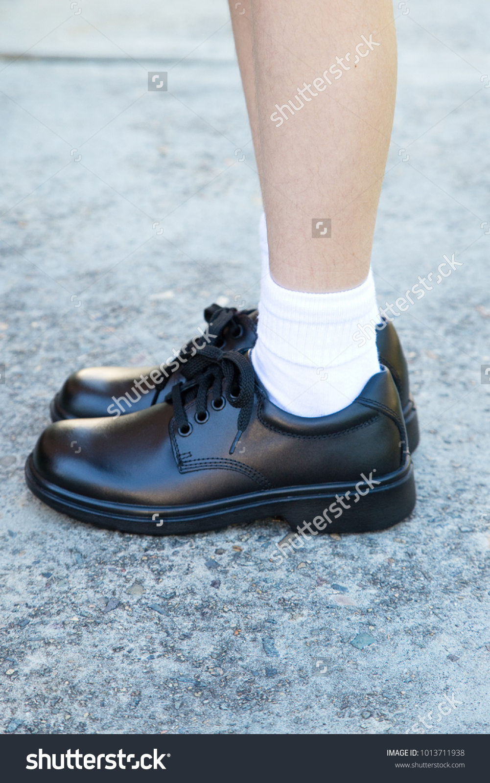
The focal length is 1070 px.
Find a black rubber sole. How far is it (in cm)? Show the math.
Location: (244, 507)
Edges: (47, 504), (413, 504)
Apparent span = 413 - 47 = 366 px
True span ≈ 25.0 cm
Distance from the camera = focal length · true span / apparent span = 1070 · 25.0 / 366 = 73.1 cm
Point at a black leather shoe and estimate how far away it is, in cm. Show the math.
Location: (229, 459)
Edges: (26, 465), (408, 456)
Apparent span = √((408 - 26)² + (465 - 456)²) = 382 px
True span ≈ 25.9 cm
Distance from the camera = focal length · true span / apparent span = 1070 · 25.9 / 382 = 72.5 cm
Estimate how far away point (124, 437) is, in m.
0.735
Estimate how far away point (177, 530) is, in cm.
72.9
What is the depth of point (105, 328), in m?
0.991
